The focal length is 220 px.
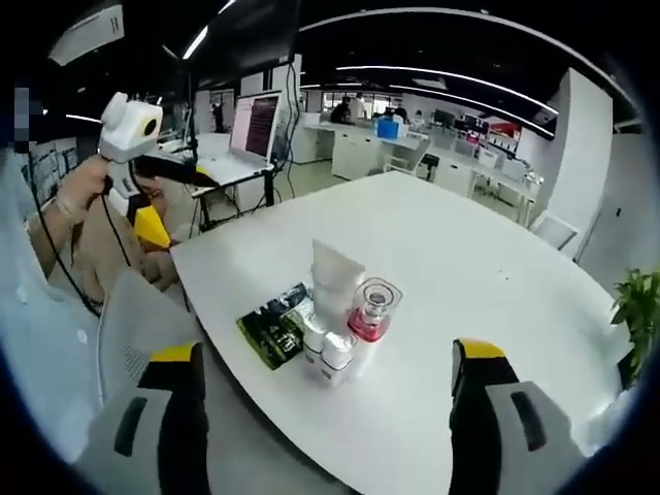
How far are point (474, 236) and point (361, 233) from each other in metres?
0.410

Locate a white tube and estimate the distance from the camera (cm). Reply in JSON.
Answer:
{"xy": [332, 284], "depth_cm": 21.0}

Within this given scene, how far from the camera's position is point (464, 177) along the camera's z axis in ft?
6.223

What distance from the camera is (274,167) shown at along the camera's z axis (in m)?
0.633

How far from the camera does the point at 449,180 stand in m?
2.015

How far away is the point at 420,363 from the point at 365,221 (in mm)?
438

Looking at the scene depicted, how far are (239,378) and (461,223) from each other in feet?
2.619

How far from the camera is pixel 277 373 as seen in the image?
0.857 feet

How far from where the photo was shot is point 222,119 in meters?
3.923

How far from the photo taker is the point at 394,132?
2.564m

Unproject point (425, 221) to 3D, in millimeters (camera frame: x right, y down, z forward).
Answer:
(320, -84, 663)

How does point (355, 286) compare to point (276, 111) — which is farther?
point (276, 111)

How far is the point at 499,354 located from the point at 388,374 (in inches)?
9.48

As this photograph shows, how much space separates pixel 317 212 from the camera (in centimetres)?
65.3

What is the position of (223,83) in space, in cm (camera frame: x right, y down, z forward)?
(-36.2, -56.6, 52.5)

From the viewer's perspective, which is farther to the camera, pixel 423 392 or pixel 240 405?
pixel 423 392

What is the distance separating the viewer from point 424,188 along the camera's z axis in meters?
0.953

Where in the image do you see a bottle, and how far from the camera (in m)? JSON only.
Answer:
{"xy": [371, 315], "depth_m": 0.190}

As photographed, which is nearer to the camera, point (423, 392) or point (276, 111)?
point (423, 392)
